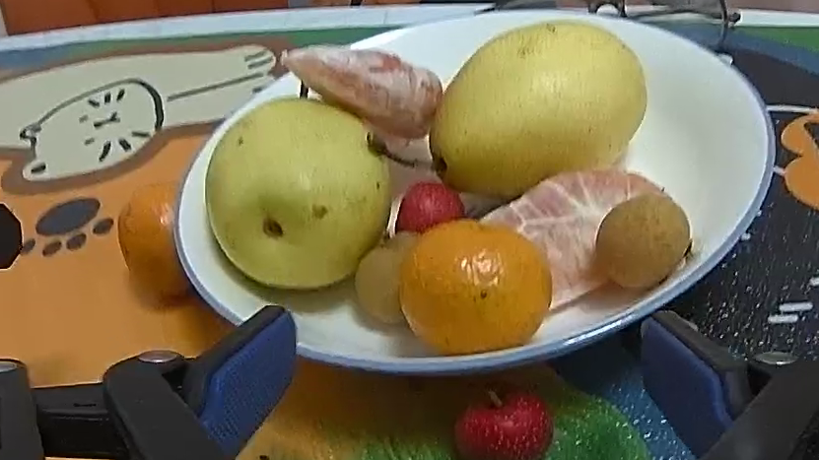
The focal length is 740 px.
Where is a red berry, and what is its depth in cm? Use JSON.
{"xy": [502, 433], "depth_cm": 17.4}
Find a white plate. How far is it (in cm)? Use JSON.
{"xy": [704, 140], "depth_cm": 24.9}
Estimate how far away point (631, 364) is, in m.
0.206
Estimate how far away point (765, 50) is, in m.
0.354
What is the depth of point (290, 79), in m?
0.313
